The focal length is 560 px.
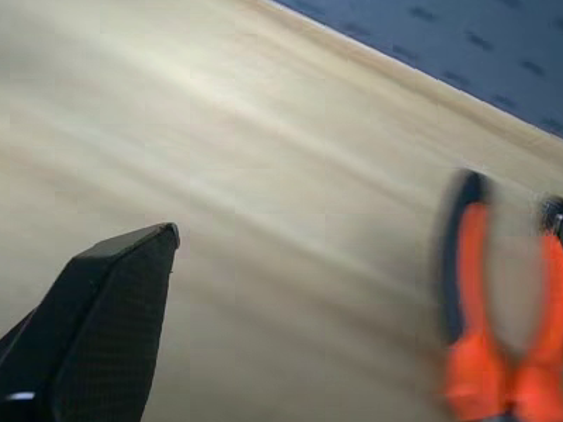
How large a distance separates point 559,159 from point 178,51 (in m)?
0.173

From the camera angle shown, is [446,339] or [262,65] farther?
[262,65]

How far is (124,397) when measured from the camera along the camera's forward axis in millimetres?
80

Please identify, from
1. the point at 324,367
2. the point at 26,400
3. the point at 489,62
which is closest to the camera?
the point at 26,400

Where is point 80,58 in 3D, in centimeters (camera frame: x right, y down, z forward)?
(-8.1, -6.2, 22.8)

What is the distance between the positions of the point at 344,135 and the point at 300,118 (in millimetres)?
20

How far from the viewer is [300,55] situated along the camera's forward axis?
243mm

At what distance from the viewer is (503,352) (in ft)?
0.640

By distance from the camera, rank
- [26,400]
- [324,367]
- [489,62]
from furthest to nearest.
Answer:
[489,62]
[324,367]
[26,400]

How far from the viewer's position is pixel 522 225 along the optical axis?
0.225 m

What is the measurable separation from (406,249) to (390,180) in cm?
3.0

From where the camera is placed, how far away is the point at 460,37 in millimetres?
219

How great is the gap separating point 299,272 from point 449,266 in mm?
56

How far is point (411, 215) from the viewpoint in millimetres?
220

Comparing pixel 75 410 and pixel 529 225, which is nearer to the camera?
pixel 75 410

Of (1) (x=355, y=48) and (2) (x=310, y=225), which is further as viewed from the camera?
(1) (x=355, y=48)

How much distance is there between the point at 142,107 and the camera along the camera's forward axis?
0.732 ft

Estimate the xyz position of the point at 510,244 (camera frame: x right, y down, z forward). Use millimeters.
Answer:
(93, 14, 220)

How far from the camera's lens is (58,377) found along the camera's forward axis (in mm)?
64

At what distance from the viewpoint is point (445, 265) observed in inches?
8.04

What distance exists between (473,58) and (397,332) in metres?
0.118

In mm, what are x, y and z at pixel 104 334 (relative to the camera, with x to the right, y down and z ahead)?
(-23, 16, 74)

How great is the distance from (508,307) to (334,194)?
0.259 ft
